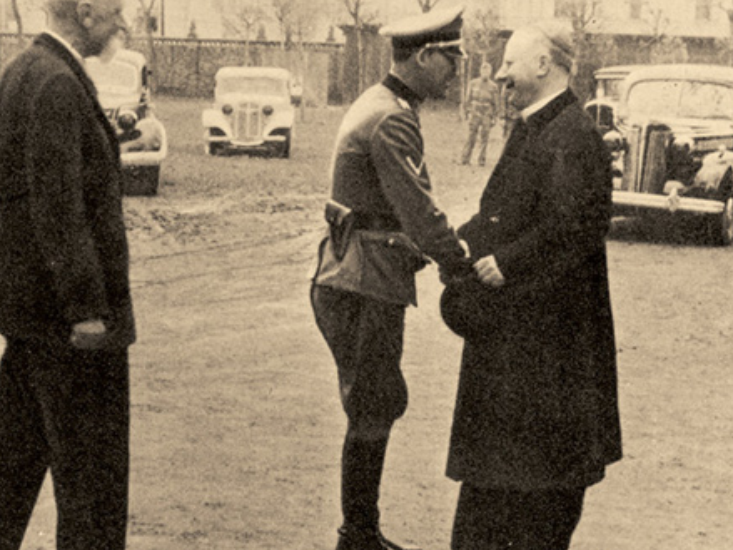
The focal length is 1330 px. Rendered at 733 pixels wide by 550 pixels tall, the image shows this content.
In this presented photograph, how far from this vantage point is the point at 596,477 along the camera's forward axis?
4256 mm

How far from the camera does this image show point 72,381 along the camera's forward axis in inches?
137

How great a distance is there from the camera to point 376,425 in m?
4.28

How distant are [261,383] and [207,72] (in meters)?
38.7

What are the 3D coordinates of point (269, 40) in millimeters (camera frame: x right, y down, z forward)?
(-3411, -8237, 46704)

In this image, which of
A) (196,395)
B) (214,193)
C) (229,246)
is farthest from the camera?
(214,193)

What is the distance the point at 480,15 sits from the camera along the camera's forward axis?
40.1m

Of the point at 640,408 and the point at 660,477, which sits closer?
the point at 660,477

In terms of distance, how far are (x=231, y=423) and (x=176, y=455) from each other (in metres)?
0.62

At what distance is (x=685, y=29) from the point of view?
196 ft

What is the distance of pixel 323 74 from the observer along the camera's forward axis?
42.2 meters

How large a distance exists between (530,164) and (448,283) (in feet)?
1.50

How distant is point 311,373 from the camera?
753 centimetres

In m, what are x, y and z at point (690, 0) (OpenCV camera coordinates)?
(14.25, -12.06, 59.03)

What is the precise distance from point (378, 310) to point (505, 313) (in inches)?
15.9

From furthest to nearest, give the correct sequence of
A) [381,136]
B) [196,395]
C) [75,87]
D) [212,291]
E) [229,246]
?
[229,246], [212,291], [196,395], [381,136], [75,87]

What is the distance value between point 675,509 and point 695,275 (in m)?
7.41

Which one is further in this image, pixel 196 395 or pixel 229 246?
pixel 229 246

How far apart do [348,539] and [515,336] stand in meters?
0.86

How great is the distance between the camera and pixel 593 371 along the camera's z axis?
4.27 metres

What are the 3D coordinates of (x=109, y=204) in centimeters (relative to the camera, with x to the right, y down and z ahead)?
(-67, -18, 344)

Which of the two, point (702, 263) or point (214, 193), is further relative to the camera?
point (214, 193)

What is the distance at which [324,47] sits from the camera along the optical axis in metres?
42.6
